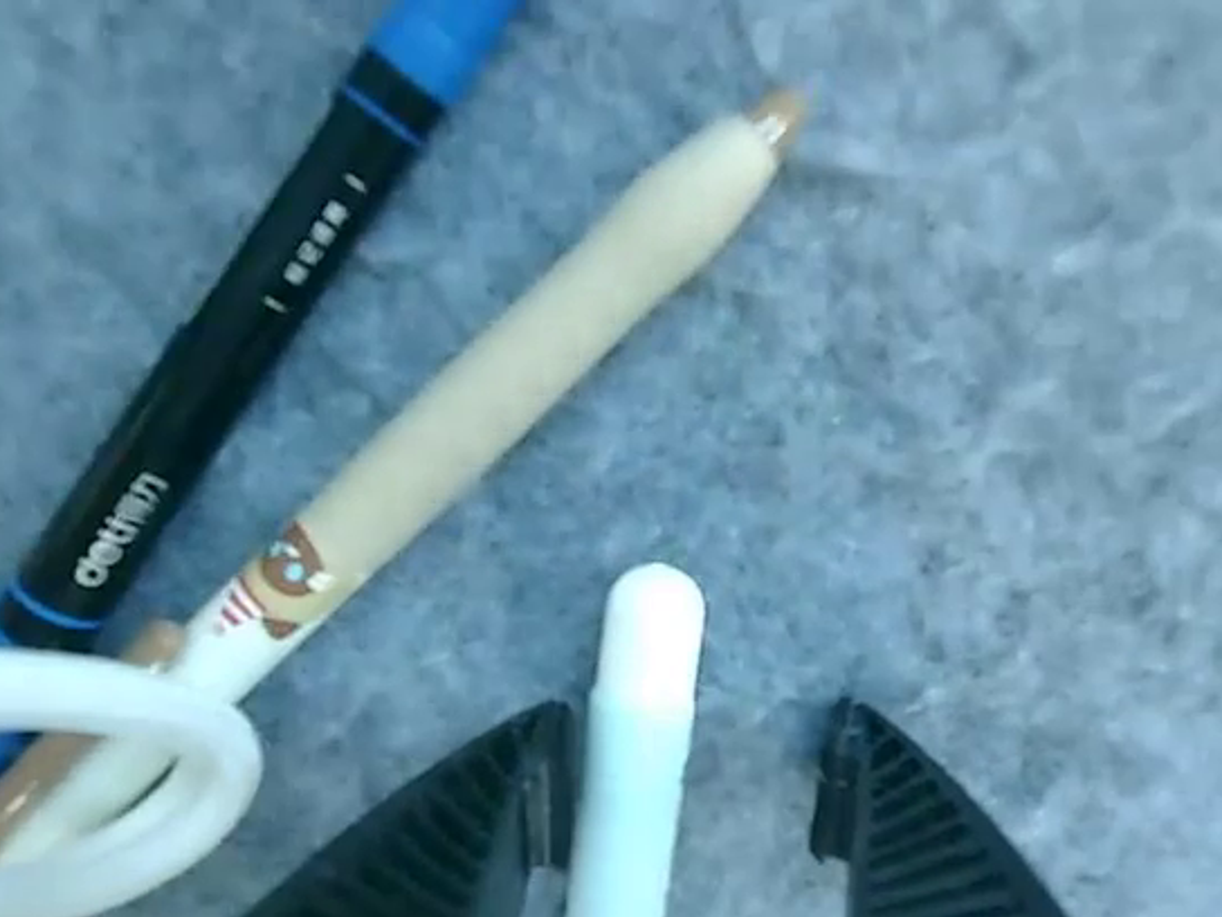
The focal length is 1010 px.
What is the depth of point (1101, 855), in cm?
12.1
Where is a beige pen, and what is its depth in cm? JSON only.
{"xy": [77, 776], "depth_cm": 11.8}
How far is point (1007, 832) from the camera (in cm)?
12.1
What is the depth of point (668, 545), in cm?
11.7
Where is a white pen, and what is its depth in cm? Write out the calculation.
Position in the image: (648, 673)
Edges: (577, 817), (677, 828)
Size in pixels = sqrt((677 - 577)**2 + (828 - 817)**2) = 101 px
Actual size ~ 1.2 cm
Depth = focal length * actual size / size in pixels = 1010 * 1.2 / 101 = 12.0 cm
